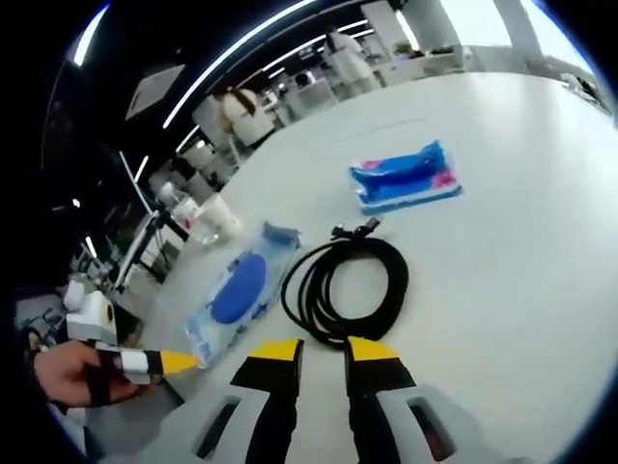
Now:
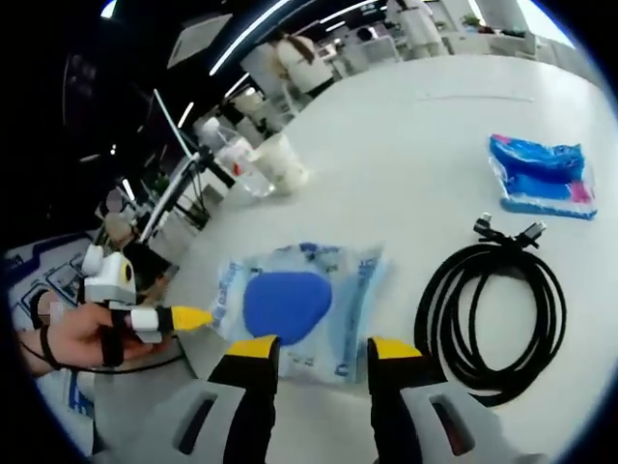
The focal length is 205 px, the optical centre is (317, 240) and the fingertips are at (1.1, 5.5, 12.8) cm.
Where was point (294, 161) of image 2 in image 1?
[229, 214]
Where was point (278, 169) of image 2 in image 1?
[216, 221]
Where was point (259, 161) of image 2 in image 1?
[202, 216]
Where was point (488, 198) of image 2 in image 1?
[353, 211]
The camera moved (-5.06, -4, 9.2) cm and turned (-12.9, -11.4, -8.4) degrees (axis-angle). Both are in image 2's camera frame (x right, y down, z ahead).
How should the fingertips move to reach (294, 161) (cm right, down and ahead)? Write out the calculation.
Match in image 1: (229, 214)
Lens distortion: too large to triangulate
Depth by eye: about 28.1 cm
Right of the camera: about -3.3 cm
Down from the camera: about -11.4 cm
Offset = (right, down, depth) - fingertips = (-3.3, -11.4, 28.1) - (1.1, 5.5, 12.8) = (-4.4, -16.9, 15.3) cm
Between the fingers? no
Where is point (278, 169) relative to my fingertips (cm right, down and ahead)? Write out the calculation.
Match in image 1: (216, 221)
Lens distortion: too large to triangulate
Depth by eye: about 27.2 cm
Right of the camera: about -5.5 cm
Down from the camera: about -9.9 cm
Offset = (right, down, depth) - fingertips = (-5.5, -9.9, 27.2) - (1.1, 5.5, 12.8) = (-6.6, -15.4, 14.4) cm
Between the fingers? no
